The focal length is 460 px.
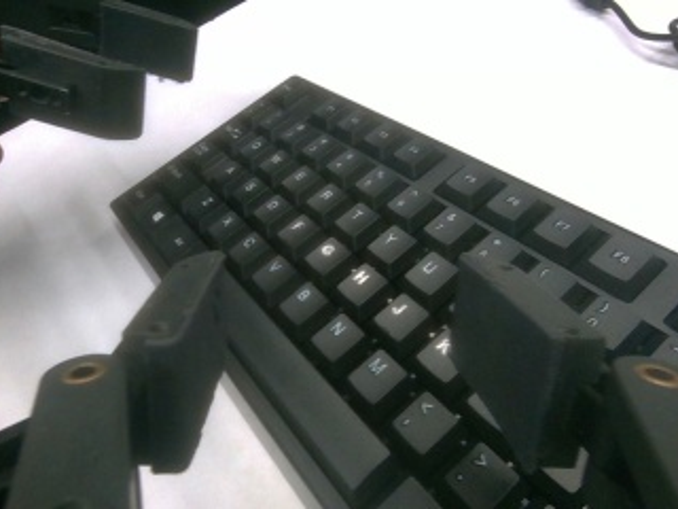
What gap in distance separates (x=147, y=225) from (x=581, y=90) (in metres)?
0.22

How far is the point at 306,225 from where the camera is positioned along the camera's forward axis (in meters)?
0.18

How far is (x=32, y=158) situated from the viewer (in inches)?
11.95

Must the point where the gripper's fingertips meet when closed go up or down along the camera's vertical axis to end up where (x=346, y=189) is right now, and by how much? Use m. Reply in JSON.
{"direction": "up", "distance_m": 0.034}

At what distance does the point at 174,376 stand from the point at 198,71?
319 millimetres

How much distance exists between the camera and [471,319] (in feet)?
0.31

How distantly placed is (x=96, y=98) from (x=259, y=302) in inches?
3.47

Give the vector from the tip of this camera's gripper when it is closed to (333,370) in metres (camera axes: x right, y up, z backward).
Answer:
(-0.001, -0.030, -0.033)

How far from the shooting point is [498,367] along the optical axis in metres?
0.09

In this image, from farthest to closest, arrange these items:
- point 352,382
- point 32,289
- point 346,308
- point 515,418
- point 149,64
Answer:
point 32,289
point 149,64
point 346,308
point 352,382
point 515,418

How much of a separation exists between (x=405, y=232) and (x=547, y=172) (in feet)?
0.26

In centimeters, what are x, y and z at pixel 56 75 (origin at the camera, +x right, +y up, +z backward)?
(-8.5, 5.4, -13.0)

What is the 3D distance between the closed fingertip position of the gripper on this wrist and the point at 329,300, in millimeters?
56

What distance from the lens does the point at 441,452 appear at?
125 millimetres

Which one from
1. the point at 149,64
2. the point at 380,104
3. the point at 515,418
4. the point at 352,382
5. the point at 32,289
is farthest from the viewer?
the point at 380,104

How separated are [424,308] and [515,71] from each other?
0.17 metres

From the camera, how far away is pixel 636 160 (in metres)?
0.20

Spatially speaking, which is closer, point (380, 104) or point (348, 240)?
point (348, 240)

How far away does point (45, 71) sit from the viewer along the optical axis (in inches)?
5.10

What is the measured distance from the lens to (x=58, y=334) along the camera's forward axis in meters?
0.20

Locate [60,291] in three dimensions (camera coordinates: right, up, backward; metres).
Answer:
(-0.138, -0.018, -0.216)

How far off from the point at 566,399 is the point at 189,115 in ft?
0.93

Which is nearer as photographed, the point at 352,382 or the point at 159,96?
the point at 352,382

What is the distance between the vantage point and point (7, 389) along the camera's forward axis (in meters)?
0.19

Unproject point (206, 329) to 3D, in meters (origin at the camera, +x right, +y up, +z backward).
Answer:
(-0.023, -0.013, -0.077)

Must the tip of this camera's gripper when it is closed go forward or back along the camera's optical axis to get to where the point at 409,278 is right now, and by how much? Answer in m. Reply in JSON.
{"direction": "forward", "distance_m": 0.046}
